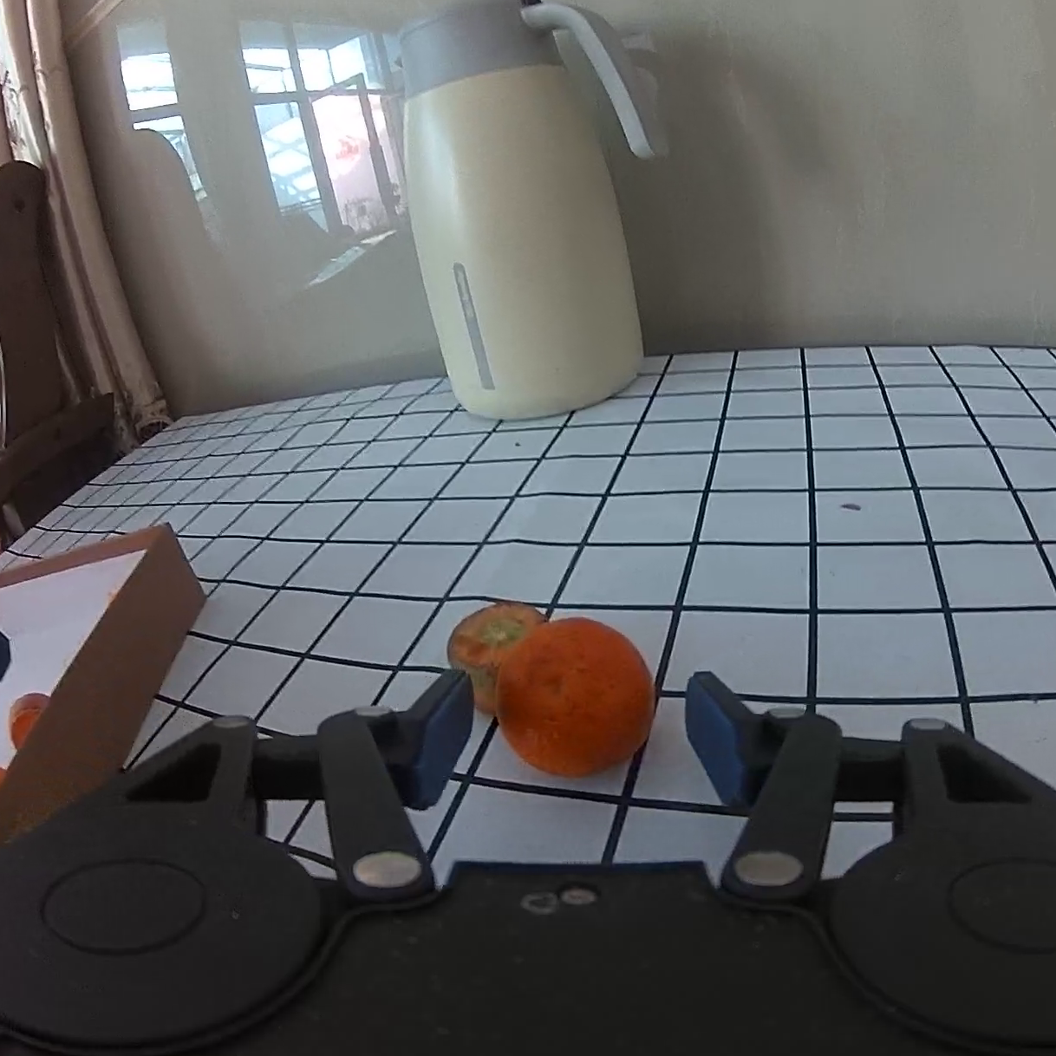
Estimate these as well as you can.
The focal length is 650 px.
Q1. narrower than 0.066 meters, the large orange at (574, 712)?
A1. Yes.

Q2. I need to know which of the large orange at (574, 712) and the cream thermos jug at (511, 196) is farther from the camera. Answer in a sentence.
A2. Of the two, the large orange at (574, 712) and the cream thermos jug at (511, 196), the farther is the cream thermos jug.

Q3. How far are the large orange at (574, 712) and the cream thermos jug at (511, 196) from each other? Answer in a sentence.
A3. The direct distance between the large orange at (574, 712) and the cream thermos jug at (511, 196) works out to 30.1 centimeters.

